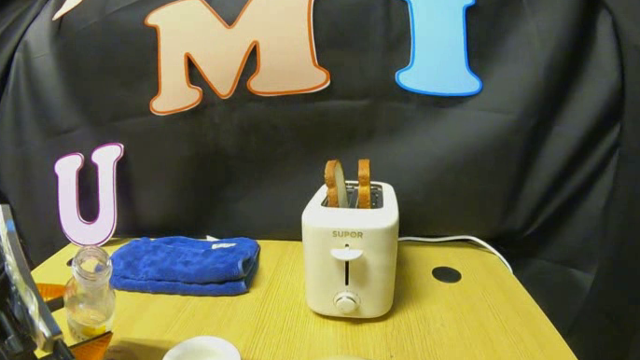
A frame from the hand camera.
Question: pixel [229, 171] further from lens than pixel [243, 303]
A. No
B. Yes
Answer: B. Yes

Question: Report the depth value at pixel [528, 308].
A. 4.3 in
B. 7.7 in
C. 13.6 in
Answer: C. 13.6 in

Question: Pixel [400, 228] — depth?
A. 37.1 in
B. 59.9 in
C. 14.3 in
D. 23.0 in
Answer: D. 23.0 in

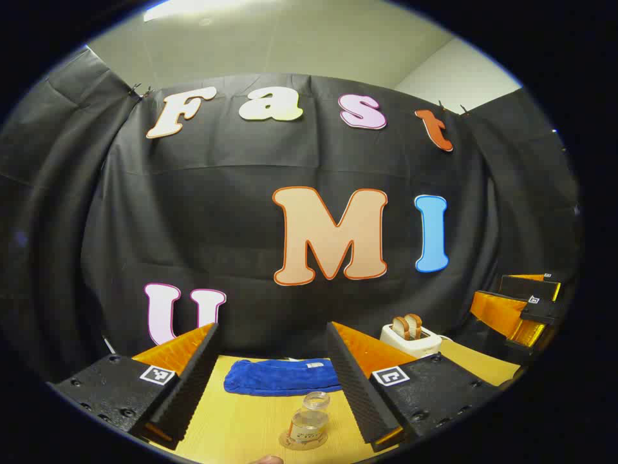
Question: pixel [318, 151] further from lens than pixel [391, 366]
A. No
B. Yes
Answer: B. Yes

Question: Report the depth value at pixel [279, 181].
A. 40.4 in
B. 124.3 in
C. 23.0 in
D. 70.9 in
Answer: C. 23.0 in

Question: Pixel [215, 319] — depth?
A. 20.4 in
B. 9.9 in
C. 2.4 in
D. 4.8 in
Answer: A. 20.4 in

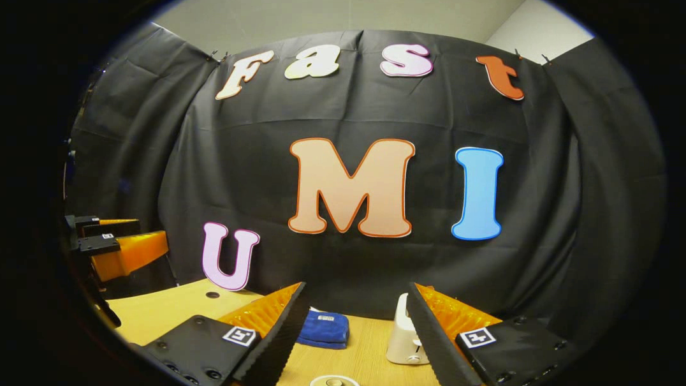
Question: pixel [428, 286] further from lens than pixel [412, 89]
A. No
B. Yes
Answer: A. No

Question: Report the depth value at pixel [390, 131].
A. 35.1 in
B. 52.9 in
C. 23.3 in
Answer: C. 23.3 in

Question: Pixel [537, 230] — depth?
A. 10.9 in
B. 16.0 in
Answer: B. 16.0 in

